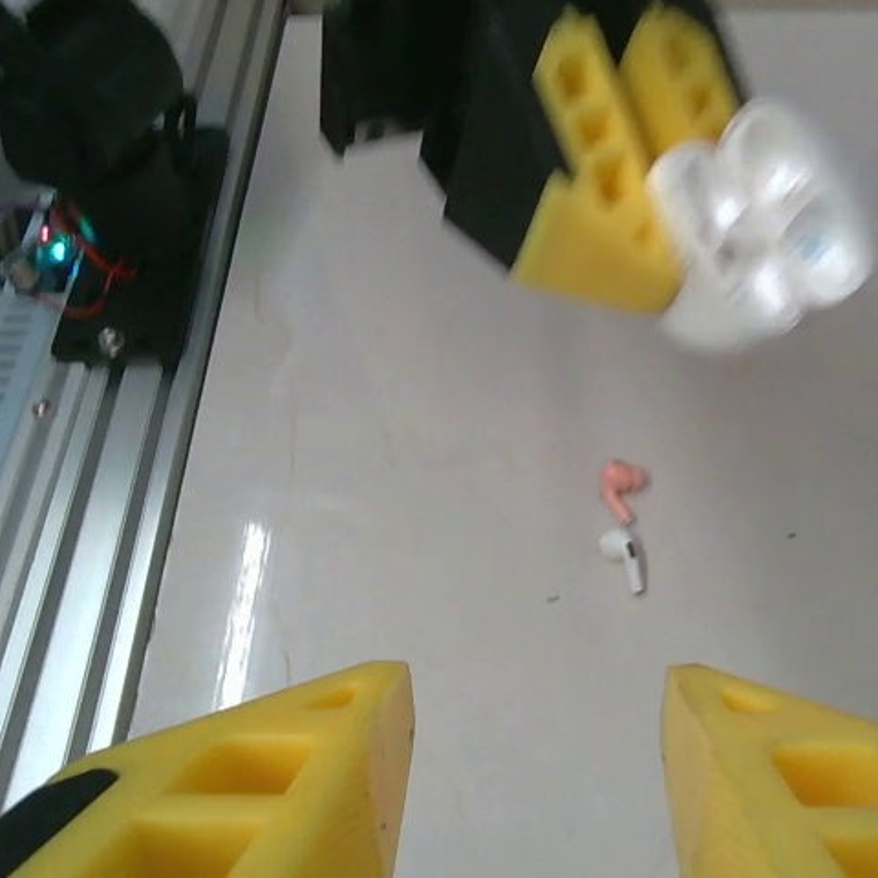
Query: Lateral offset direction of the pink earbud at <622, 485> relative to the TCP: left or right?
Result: Right.
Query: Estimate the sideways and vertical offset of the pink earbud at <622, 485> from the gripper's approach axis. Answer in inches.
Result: 1.7 inches to the right, 4.4 inches down.
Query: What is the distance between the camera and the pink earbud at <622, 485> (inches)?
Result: Approx. 14.2 inches.
